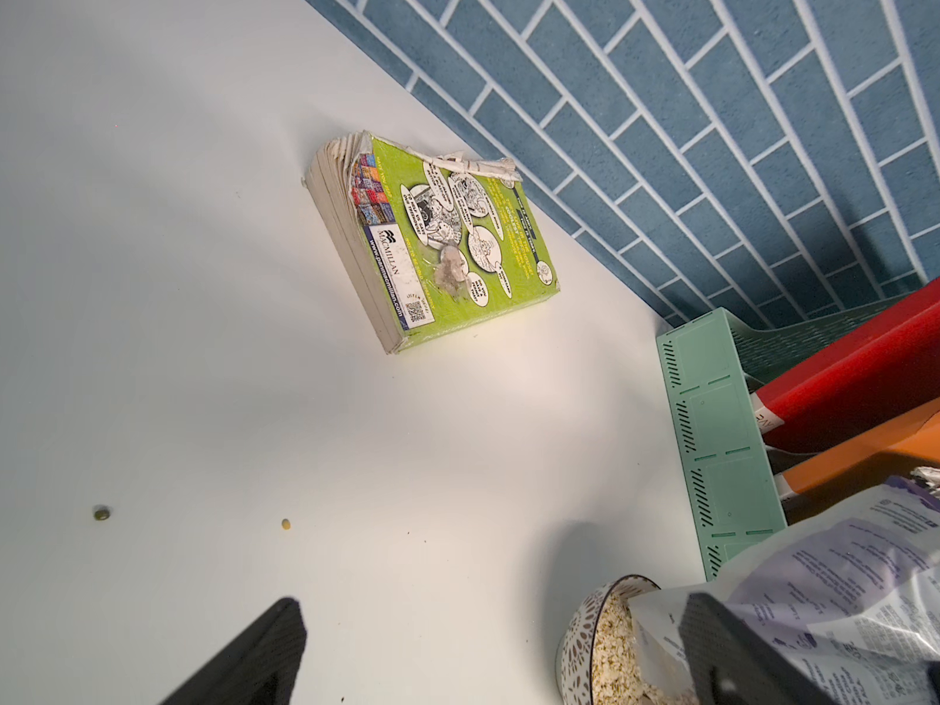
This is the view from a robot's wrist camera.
**Question:** Is moving up or moving down in the wrist cam view what aims the gripper at the bowl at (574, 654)?
[A] down [B] up
**Answer:** [A] down

**Question:** What left-right and up-down translation of the end effector aligns it with the green book, leaving depth alone?
[A] right 4.4 centimetres and down 5.5 centimetres [B] right 4.4 centimetres and up 5.5 centimetres [C] left 4.4 centimetres and down 5.5 centimetres [D] left 4.4 centimetres and up 5.5 centimetres
**Answer:** [D] left 4.4 centimetres and up 5.5 centimetres

**Question:** Guess how far the green book is from the lens.
[A] 13.7 centimetres [B] 27.4 centimetres
**Answer:** [B] 27.4 centimetres

**Question:** would 5.5 centimetres of forward travel leave the gripper short of the bowl
[A] No [B] Yes
**Answer:** [B] Yes

